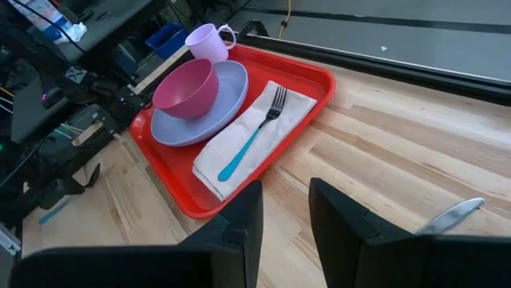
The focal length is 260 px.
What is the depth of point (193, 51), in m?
0.654
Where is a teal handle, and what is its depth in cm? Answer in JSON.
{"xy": [224, 175], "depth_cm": 43.7}
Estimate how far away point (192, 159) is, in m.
0.509
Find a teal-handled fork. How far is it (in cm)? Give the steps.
Location: (279, 100)
Edges: (224, 180), (286, 89)
Size in pixels = √((286 - 224)² + (180 - 89)²) = 110 px
True size ≈ 20.3 cm
Distance = focal length · true size / size in pixels = 260 · 20.3 / 110 = 48.0 cm
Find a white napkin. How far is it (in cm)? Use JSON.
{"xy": [220, 150], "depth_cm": 47.2}
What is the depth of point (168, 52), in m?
3.016
